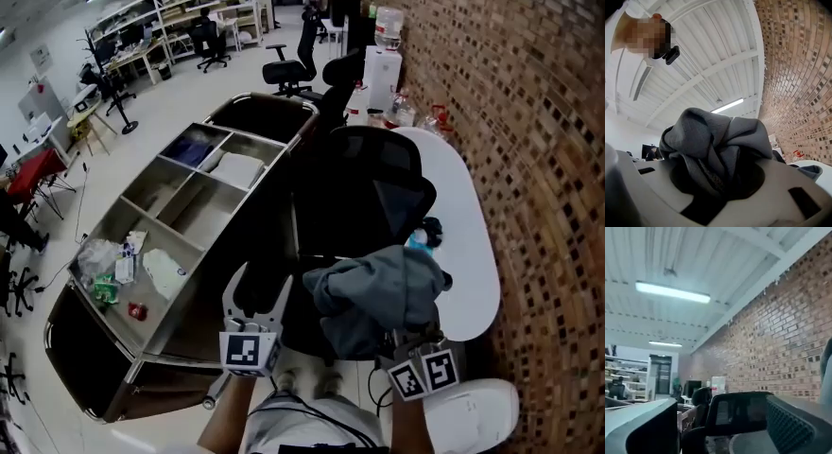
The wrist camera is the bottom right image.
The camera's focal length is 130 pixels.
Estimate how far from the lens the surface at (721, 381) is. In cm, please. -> Its depth is about 234.6 centimetres.
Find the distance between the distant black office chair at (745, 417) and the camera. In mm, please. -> 491 millimetres.
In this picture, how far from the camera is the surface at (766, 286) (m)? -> 1.700 metres or so.
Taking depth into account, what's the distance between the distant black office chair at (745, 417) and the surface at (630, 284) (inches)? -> Just about 114.0 inches.
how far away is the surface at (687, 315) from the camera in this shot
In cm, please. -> 348.1 centimetres.
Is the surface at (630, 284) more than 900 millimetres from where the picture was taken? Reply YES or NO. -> YES
